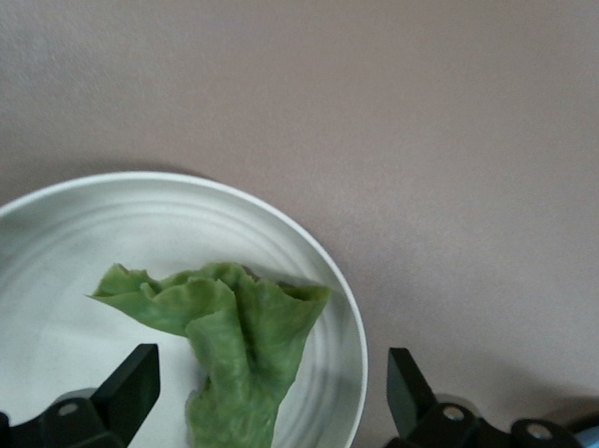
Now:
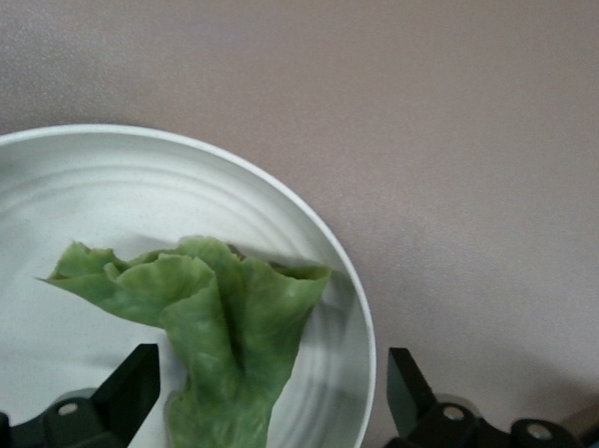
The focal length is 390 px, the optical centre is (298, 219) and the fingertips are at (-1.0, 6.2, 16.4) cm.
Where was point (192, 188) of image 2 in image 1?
[214, 219]
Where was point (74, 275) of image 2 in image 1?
[115, 292]
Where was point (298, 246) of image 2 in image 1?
[303, 268]
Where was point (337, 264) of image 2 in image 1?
[335, 285]
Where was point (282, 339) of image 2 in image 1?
[289, 349]
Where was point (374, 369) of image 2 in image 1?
[366, 374]
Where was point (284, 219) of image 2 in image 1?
[291, 246]
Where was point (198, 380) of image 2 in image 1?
[219, 382]
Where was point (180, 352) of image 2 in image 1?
[203, 358]
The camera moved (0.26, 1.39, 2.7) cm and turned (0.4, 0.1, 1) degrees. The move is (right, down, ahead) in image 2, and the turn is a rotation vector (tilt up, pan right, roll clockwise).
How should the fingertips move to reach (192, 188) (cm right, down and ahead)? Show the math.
Same point in image 1: (214, 219)
Lens distortion: small
Without the rotation = (214, 219) rotated by (-0.4, -0.1, -1) degrees = (213, 223)
Parallax in y = 223 − 188 = 35 px
Pixels from centre = 223 − 219 = 4 px
Depth = (focal length × move down − pixels from centre × move ahead) ÷ parallax = (390 × 1.39 − 4 × 2.7) ÷ 35 = (542.1 − 10.8) ÷ 35 = 531.3 ÷ 35 = 15.2 cm
Right of the camera = (x − centre x) × depth ÷ focal length = (192 − 298) × 15.2 ÷ 390 = -4.1 cm
Down from the camera = (y − centre y) × depth ÷ focal length = (188 − 219) × 15.2 ÷ 390 = -1.2 cm
Offset = (right, down, depth) − fingertips = (-4.1, -1.2, 15.2) − (-1.0, 6.2, 16.4) = (-3.1, -7.4, -1.2) cm
Would the fingertips close on that exact spot? no
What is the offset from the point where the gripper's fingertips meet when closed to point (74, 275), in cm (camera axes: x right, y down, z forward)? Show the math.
Same point in image 1: (115, 292)
Lens distortion: small
Without the rotation = (115, 292) rotated by (-0.4, -0.1, -1) degrees = (115, 298)
Parallax in x = 115 − 74 = 41 px
Pixels from centre = 115 − 298 = -183 px
Depth = (focal length × move right − pixels from centre × move ahead) ÷ parallax = (390 × 0.26 − (-183) × 2.7) ÷ 41 = (101.4 − (-494.1)) ÷ 41 = 595.5 ÷ 41 = 14.5 cm
Right of the camera = (x − centre x) × depth ÷ focal length = (74 − 298) × 14.5 ÷ 390 = -8.3 cm
Down from the camera = (y − centre y) × depth ÷ focal length = (275 − 219) × 14.5 ÷ 390 = 2.1 cm
Offset = (right, down, depth) − fingertips = (-8.3, 2.1, 14.5) − (-1.0, 6.2, 16.4) = (-7.3, -4.1, -1.9) cm
Would the fingertips close on that exact spot? no
